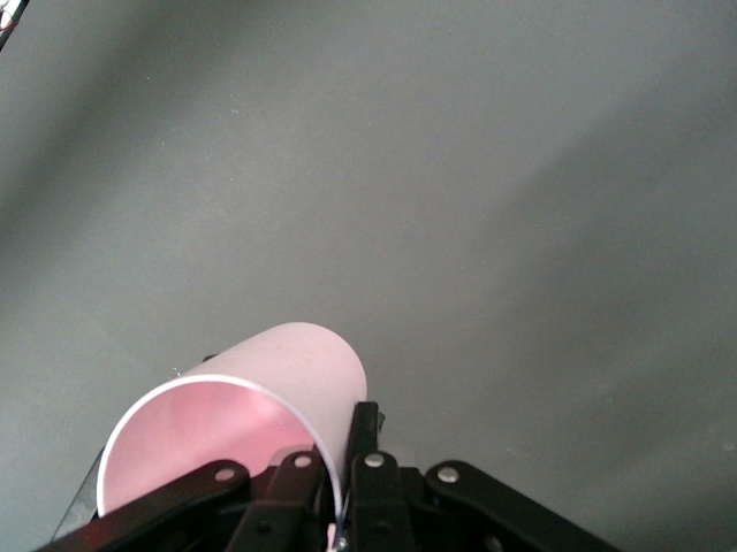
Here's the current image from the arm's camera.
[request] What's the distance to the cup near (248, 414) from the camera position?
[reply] Around 7.6 inches
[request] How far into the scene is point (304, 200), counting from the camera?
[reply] Around 21.9 inches
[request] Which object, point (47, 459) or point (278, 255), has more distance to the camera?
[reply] Point (47, 459)
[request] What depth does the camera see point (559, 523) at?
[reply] Around 3.7 inches
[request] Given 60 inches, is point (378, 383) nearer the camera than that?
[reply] Yes
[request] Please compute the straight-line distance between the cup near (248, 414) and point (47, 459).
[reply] Around 32.0 inches
